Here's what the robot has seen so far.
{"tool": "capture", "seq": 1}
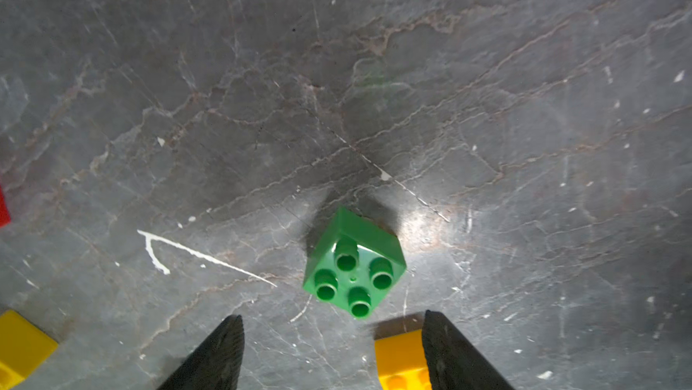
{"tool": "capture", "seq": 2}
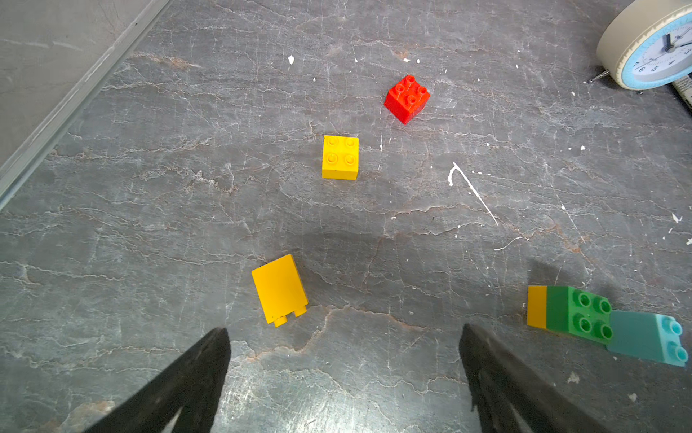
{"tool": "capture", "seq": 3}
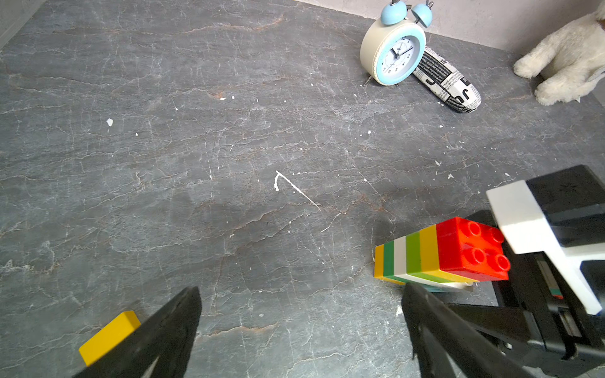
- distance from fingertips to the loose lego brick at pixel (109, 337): 0.17 meters
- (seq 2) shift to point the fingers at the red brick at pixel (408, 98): Right by 0.06 meters; up by 0.07 meters
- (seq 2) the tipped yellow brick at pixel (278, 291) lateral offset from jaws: Left by 0.05 meters
